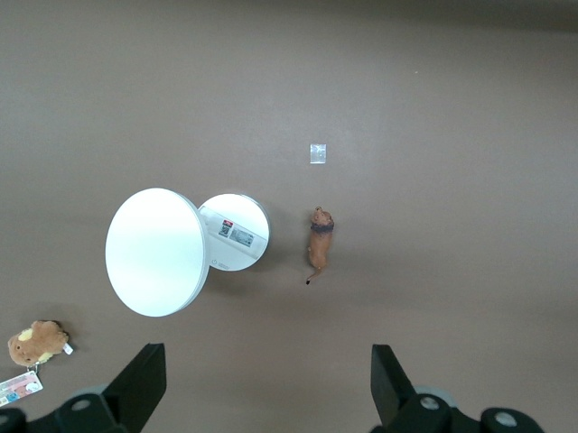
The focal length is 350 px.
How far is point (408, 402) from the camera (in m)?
0.107
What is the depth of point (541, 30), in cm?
52.3
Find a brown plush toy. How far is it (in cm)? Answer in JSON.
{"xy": [41, 342], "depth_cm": 54.9}
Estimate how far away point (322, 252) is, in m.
0.509
